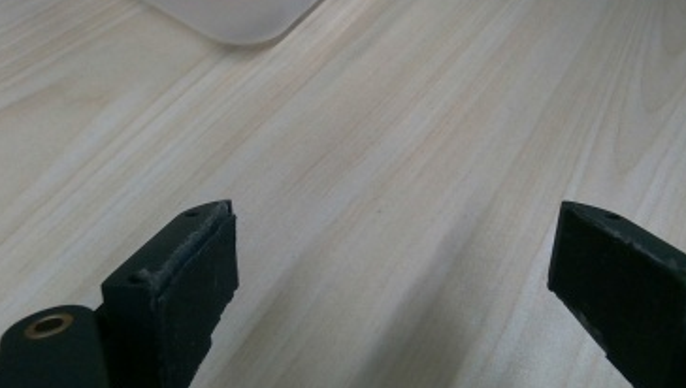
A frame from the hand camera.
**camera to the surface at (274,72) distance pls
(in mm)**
162 mm

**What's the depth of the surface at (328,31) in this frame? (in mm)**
174 mm

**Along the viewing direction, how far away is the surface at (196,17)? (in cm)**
16.6 cm

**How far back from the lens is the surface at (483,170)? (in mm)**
149 mm

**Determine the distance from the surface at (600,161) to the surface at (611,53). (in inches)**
2.5 in

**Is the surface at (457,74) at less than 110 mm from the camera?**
nope

